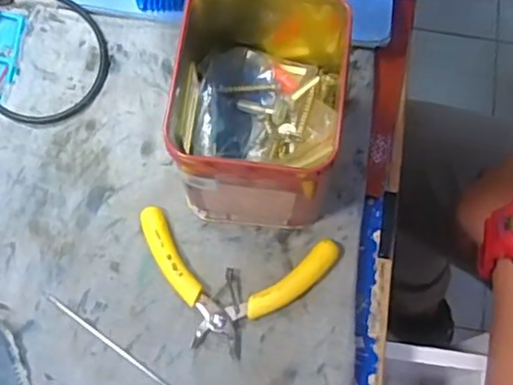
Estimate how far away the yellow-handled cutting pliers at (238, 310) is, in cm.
33.3
